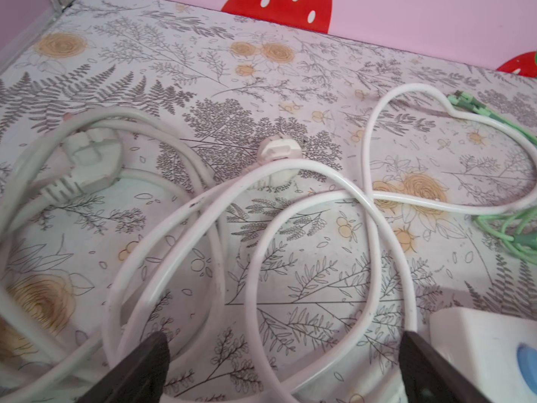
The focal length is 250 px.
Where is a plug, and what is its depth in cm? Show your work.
Location: (93, 148)
Endpoints: (70, 135), (89, 193)
Apparent span = sqrt((89 - 70)^2 + (193 - 135)^2) = 61 px
Actual span: about 4.1 cm
Depth = focal length * actual span / apparent span = 250 * 4.1 / 61 = 16.8 cm
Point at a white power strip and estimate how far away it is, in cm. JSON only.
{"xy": [479, 341], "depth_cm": 13.1}
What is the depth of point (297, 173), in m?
0.20
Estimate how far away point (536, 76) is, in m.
0.40
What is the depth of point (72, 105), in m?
0.20
